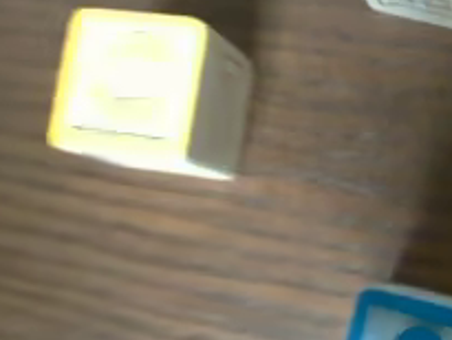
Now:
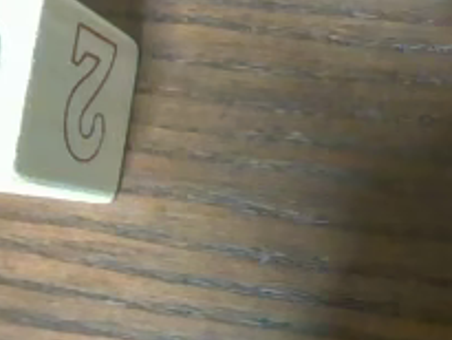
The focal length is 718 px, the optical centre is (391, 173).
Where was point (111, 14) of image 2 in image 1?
[239, 44]
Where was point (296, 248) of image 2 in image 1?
[366, 216]
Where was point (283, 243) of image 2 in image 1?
[357, 213]
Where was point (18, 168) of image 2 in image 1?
[189, 155]
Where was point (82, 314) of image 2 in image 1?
[211, 260]
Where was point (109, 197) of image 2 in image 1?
[232, 176]
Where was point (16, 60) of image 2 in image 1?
[188, 80]
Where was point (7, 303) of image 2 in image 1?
[156, 251]
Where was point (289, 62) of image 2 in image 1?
[364, 81]
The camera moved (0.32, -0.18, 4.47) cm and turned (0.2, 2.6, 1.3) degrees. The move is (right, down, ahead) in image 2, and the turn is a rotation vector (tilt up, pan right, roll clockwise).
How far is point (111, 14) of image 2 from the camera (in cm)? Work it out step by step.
Same point in image 1: (239, 44)
Lens distortion: small
Without the rotation = (239, 44) rotated by (-0.2, -2.6, -1.3) degrees = (202, 49)
Parallax in x = 202 - 111 = 91 px
Pixels from centre = 202 - 391 = -189 px
Depth = (focal length * move right - pixels from centre * move ahead) / parallax = (718 * 0.32 - (-189) * 4.47) / 91 = (229.76 - (-844.83)) / 91 = 1074.59 / 91 = 11.8 cm
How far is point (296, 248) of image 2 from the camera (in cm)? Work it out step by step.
Same point in image 1: (366, 216)
Lens distortion: small
Without the rotation = (366, 216) rotated by (-0.2, -2.6, -1.3) degrees = (334, 220)
Parallax in x = 334 - 296 = 38 px
Pixels from centre = 334 - 391 = -57 px
Depth = (focal length * move right - pixels from centre * move ahead) / parallax = (718 * 0.32 - (-57) * 4.47) / 38 = (229.76 - (-254.79)) / 38 = 484.55 / 38 = 12.8 cm
